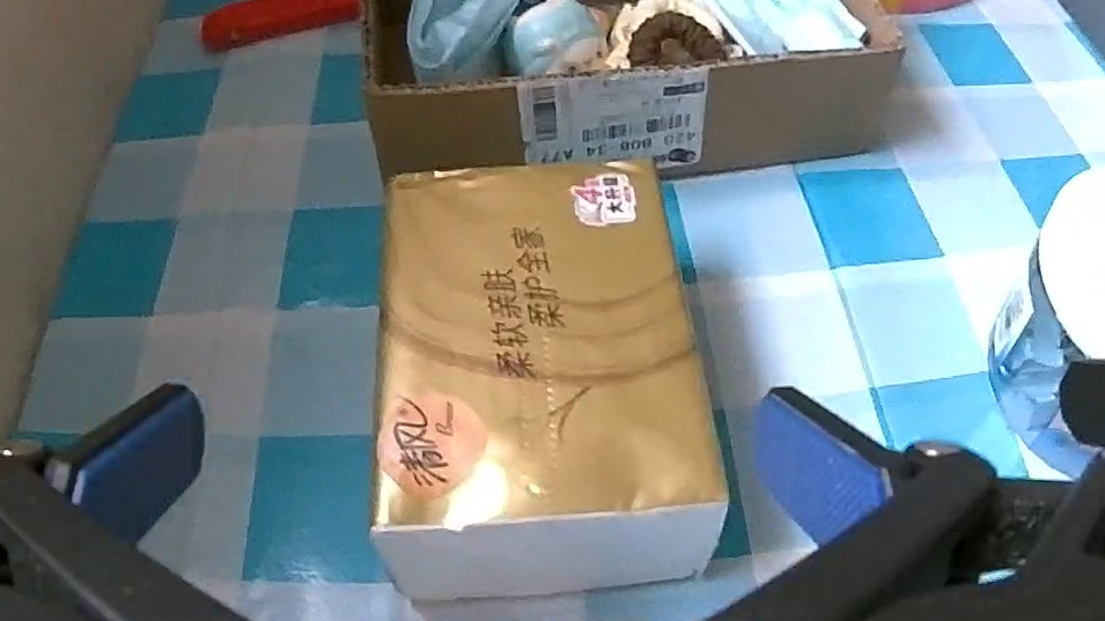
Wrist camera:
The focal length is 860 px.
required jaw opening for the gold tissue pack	0.09 meters
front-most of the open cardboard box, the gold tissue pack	The gold tissue pack
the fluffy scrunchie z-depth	0.38 meters
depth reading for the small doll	0.37 meters
